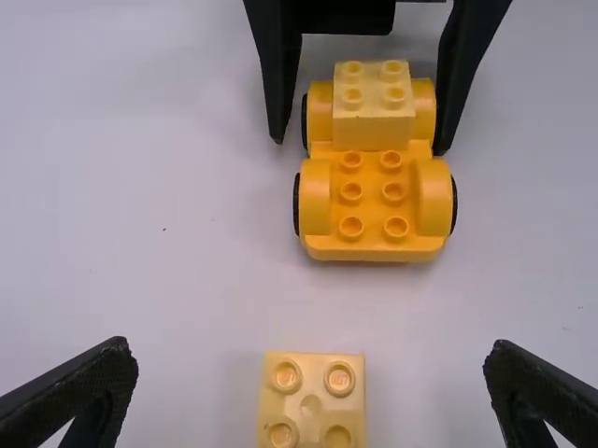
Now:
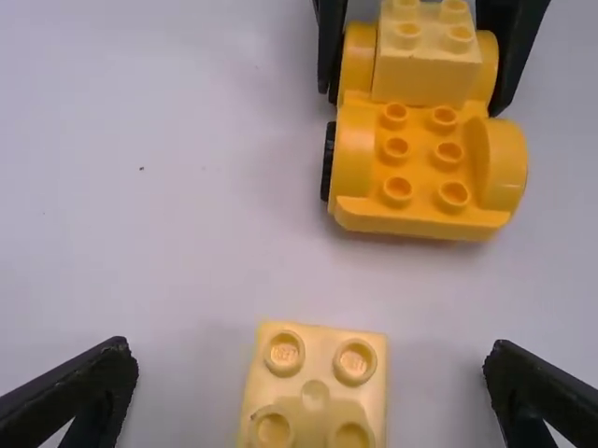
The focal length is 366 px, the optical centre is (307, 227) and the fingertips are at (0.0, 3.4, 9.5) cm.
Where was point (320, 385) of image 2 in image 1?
[314, 398]
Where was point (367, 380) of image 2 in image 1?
[350, 392]
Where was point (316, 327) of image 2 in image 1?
[307, 354]
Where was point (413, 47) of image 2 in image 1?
[358, 108]
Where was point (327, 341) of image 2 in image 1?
[317, 364]
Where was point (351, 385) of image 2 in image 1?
[339, 397]
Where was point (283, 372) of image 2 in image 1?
[286, 391]
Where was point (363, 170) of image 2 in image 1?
[322, 214]
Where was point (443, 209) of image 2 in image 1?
[388, 240]
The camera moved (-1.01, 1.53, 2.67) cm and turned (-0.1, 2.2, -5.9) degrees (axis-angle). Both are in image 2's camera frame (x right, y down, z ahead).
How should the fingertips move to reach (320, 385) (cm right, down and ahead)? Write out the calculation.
Match in image 1: (314, 398)
Lens distortion: small
Corrected for the turn = (314, 398) rotated by (0.1, -2.2, 5.9) degrees = (282, 396)
Parallax in x = 282 - 320 = -38 px
Pixels from centre = 282 - 307 = -25 px
Depth = (focal length · move right - pixels from centre · move ahead) / parallax = (366 · (-1.01) - (-25) · 2.67) / (-38) = (-369.66 - (-66.75)) / (-38) = -302.91 / (-38) = 8.0 cm
Right of the camera = (x - centre x) · depth / focal length = (320 - 307) · 8.0 / 366 = 0.3 cm
Down from the camera = (y - centre y) · depth / focal length = (385 - 227) · 8.0 / 366 = 3.5 cm
From the fingertips = (right, down, depth) - fingertips = (0.3, 3.5, 8.0) - (0.0, 3.4, 9.5) = (0.3, 0.1, -1.5) cm
Between the fingers? yes
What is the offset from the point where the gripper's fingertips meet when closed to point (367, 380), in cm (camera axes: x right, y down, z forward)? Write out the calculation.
Match in image 1: (350, 392)
Lens distortion: small
Corrected for the turn = (350, 392) rotated by (0.1, -2.2, 5.9) degrees = (319, 394)
Parallax in x = 319 - 367 = -48 px
Pixels from centre = 319 - 307 = 12 px
Depth = (focal length · move right - pixels from centre · move ahead) / parallax = (366 · (-1.01) - 12 · 2.67) / (-48) = (-369.66 - 32.04) / (-48) = -401.7 / (-48) = 8.4 cm
Right of the camera = (x - centre x) · depth / focal length = (367 - 307) · 8.4 / 366 = 1.4 cm
Down from the camera = (y - centre y) · depth / focal length = (380 - 227) · 8.4 / 366 = 3.5 cm
From the fingertips = (right, down, depth) - fingertips = (1.4, 3.5, 8.4) - (0.0, 3.4, 9.5) = (1.4, 0.1, -1.1) cm
Between the fingers? yes
